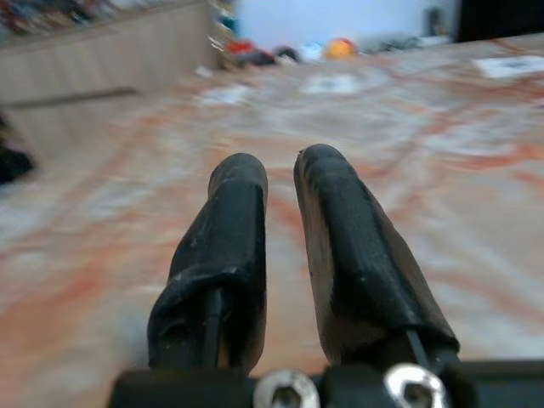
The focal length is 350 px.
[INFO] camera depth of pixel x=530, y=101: 516 mm
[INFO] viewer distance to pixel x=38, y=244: 368 mm
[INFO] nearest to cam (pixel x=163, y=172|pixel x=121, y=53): pixel x=163, y=172
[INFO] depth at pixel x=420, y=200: 337 mm
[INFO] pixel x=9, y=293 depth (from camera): 308 mm
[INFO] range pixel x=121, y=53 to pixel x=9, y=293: 799 mm
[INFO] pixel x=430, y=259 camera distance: 267 mm
